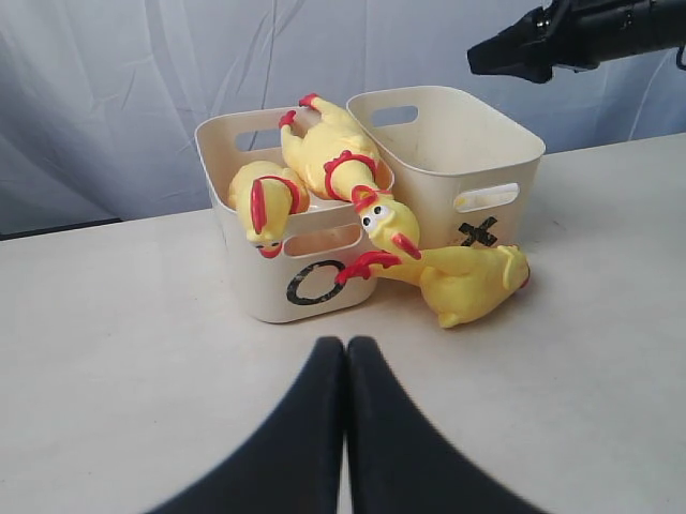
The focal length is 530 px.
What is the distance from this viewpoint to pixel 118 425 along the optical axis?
1.511ft

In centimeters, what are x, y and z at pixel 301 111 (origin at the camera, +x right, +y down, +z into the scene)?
(-5.1, -15.3, 66.8)

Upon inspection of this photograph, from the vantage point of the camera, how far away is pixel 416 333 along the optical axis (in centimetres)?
55.4

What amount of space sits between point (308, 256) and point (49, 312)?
0.298m

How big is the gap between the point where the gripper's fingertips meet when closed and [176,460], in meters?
0.377

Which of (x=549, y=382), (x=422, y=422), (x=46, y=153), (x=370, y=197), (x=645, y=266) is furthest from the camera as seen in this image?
(x=46, y=153)

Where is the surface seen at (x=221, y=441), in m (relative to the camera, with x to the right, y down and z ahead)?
(-0.102, 0.177, 0.450)

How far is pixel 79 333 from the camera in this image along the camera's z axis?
0.548 meters

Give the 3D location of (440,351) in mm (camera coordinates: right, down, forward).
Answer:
(99, 121, 535)

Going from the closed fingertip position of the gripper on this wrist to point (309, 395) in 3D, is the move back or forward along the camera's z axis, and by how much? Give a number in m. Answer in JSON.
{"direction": "back", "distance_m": 0.031}

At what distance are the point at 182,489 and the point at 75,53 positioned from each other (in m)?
0.602

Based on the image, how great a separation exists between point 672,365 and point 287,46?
2.100ft

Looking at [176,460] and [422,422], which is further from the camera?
[176,460]

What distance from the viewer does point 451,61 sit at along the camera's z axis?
2.911 feet

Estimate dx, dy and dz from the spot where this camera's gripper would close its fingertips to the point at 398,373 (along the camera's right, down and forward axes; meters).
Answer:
(0.053, 0.104, 0.391)

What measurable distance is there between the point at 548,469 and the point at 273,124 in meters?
0.484

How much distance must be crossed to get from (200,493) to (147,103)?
0.816 metres

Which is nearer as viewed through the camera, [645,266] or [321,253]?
[321,253]

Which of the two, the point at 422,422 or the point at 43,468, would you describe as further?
the point at 43,468

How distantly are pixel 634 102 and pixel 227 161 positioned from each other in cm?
81.5

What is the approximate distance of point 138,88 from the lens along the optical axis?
2.560 ft

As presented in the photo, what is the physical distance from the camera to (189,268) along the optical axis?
637 millimetres

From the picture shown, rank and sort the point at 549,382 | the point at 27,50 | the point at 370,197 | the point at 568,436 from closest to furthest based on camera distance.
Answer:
the point at 370,197
the point at 568,436
the point at 549,382
the point at 27,50

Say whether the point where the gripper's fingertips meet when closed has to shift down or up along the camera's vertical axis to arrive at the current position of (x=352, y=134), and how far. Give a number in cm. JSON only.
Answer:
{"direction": "up", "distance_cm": 12.9}

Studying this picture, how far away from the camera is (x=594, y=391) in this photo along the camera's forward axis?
49.8 cm

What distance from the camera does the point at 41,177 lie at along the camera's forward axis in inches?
36.47

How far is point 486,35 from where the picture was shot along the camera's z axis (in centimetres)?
87.4
